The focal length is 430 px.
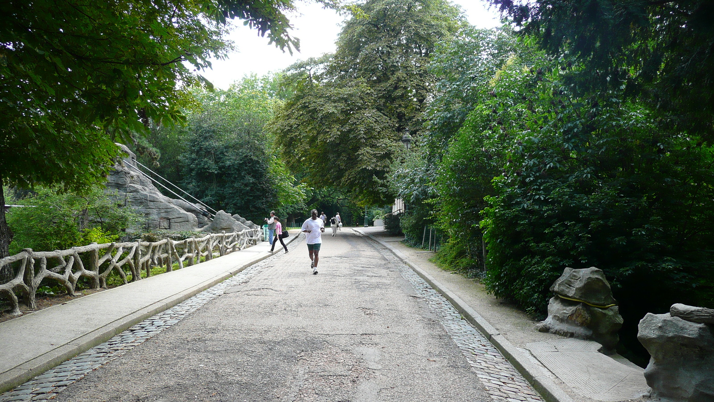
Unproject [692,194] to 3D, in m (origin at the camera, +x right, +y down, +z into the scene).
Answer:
(5.61, -0.11, 7.22)

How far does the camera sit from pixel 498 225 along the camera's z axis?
7.83 m

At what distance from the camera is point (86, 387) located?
4145mm

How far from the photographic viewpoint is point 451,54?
15930 mm

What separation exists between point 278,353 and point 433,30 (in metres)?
26.2

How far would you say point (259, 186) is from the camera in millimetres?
37000

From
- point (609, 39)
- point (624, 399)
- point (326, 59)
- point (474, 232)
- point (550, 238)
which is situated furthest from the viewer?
point (326, 59)

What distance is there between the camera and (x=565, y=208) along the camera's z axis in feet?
23.5

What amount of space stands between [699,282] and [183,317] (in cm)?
796

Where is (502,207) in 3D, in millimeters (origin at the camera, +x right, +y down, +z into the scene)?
(2662, 110, 7914)

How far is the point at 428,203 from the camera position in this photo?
18656 mm

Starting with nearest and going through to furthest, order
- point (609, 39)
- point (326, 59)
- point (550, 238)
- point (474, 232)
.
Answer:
1. point (609, 39)
2. point (550, 238)
3. point (474, 232)
4. point (326, 59)

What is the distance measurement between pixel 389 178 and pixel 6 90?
18.3 meters

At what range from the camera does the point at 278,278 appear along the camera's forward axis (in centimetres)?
1138

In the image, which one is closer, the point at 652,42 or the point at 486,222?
the point at 652,42

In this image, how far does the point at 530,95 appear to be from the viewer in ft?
30.7

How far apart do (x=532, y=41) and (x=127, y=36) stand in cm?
633

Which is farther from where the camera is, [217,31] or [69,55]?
[217,31]

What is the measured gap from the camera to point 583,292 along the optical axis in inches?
231

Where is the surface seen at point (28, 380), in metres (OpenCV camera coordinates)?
(-3.32, 1.81, 4.36)

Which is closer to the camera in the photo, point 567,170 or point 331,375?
point 331,375

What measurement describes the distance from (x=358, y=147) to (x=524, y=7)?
76.1ft

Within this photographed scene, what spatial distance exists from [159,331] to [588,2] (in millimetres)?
7080
